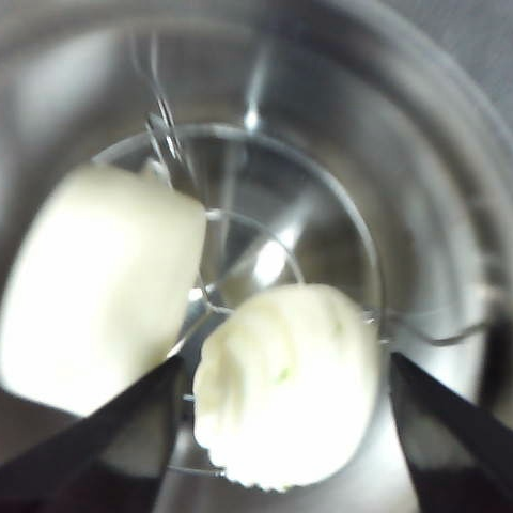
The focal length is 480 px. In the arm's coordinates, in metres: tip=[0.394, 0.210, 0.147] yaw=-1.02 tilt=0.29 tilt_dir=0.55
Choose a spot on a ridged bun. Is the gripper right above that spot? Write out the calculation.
Ridged bun: at (289, 385)
Going straight down, the gripper lands at: (290, 370)
Error right in the picture ≈ 0.000 m
Error up in the picture ≈ -0.001 m
Picture right, in the arm's axes = (cos(yaw), sin(yaw)) = (cos(-1.02), sin(-1.02)) = (0.523, -0.852)
Picture up, in the arm's axes = (-sin(yaw), cos(yaw)) = (0.852, 0.523)
Move = error right * picture right + error up * picture up = 0.000 * (0.523, -0.852) + (-0.001) * (0.852, 0.523) = (-0.001, -0.001) m
Goal = tip + move = (0.394, 0.210) + (-0.001, -0.001) = (0.393, 0.209) m
Distance to move = sqrt((-0.001)^2 + (-0.001)^2) = 0.001 m
Lined up (within 0.02 m)? 0.001 < 0.02, so yes
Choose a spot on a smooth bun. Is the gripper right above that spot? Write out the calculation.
Smooth bun: at (97, 289)
Going straight down, the gripper lands at: (290, 370)
Error right in the picture ≈ -0.043 m
Error up in the picture ≈ 0.023 m
Picture right, in the arm's axes = (cos(yaw), sin(yaw)) = (cos(-1.02), sin(-1.02)) = (0.523, -0.852)
Picture up, in the arm's axes = (-sin(yaw), cos(yaw)) = (0.852, 0.523)
Move = error right * picture right + error up * picture up = -0.043 * (0.523, -0.852) + 0.023 * (0.852, 0.523) = (-0.003, 0.049) m
Goal = tip + move = (0.394, 0.210) + (-0.003, 0.049) = (0.391, 0.259) m
Distance to move = sqrt((-0.003)^2 + 0.049^2) = 0.049 m
Lined up (within 0.02 m)? 0.049 >= 0.02, so no
